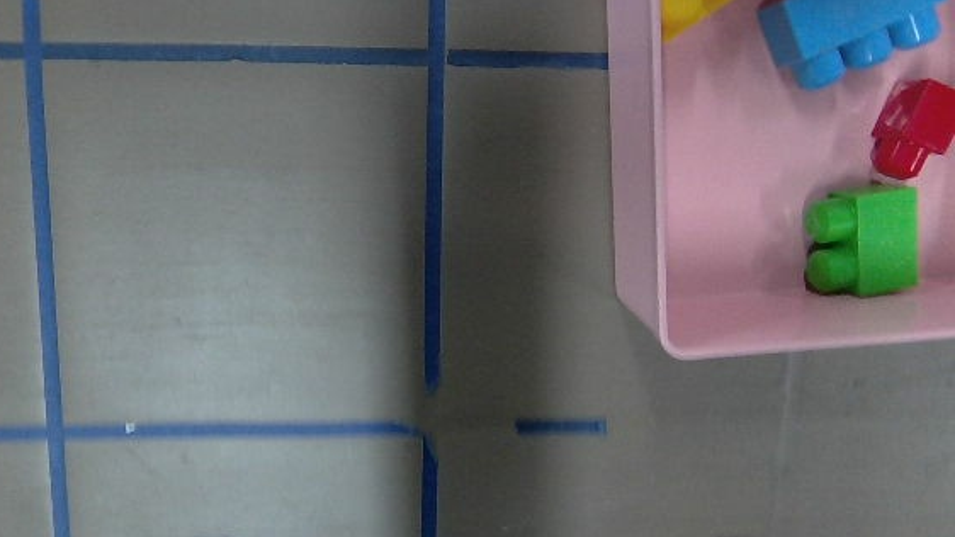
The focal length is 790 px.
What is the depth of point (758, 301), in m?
0.490
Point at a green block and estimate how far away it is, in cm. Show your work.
Pixel: (862, 230)
Opposite edges: (862, 189), (862, 296)
Size in pixels = 296 − 189 = 107 px
True size ≈ 6.6 cm
Distance = focal length × true size / size in pixels = 790 × 6.6 / 107 = 48.7 cm
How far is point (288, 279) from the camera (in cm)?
49.6
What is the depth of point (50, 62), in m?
0.469
